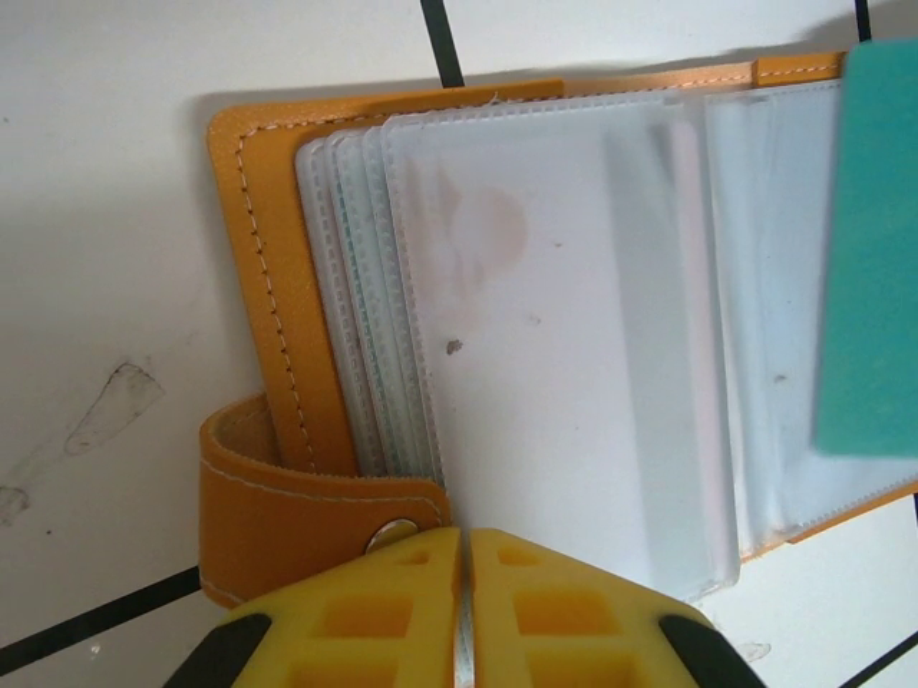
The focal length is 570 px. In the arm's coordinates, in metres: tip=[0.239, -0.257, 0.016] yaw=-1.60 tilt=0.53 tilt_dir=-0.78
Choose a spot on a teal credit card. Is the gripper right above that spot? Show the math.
Teal credit card: at (868, 371)
Going straight down, the gripper lands at: (453, 541)
Gap right in the image ≈ 0.094 m
Gap up in the image ≈ 0.027 m
Image right, in the arm's axes = (cos(yaw), sin(yaw)) = (cos(-1.60), sin(-1.60)) = (-0.029, -1.000)
Image up, in the arm's axes = (-sin(yaw), cos(yaw)) = (1.000, -0.029)
Move = gap right × image right + gap up × image up = 0.094 × (-0.029, -1.000) + 0.027 × (1.000, -0.029) = (0.024, -0.095) m
Target = tip + move = (0.239, -0.257) + (0.024, -0.095) = (0.263, -0.352) m
Length of the move = √(0.024² + (-0.095)²) = 0.098 m
Lined up (within 0.02 m)? 0.098 ≥ 0.02, so no
